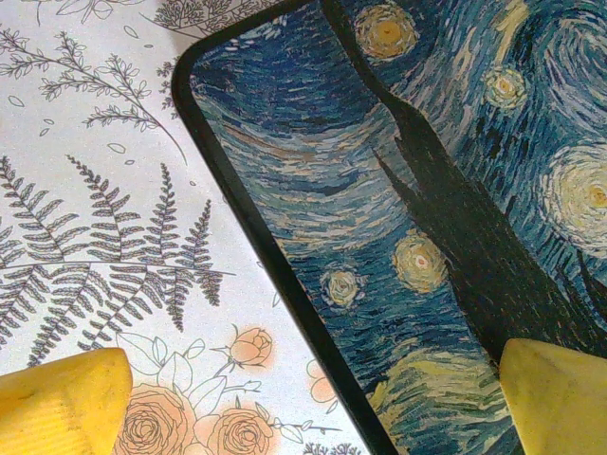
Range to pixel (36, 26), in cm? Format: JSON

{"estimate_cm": 17.8}

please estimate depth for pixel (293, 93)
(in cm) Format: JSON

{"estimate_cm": 9.9}

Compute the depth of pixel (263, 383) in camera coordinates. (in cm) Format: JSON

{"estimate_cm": 16.9}

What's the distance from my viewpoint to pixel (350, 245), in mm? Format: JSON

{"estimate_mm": 96}

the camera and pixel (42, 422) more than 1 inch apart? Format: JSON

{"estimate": true}

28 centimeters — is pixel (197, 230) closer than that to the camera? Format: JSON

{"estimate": true}

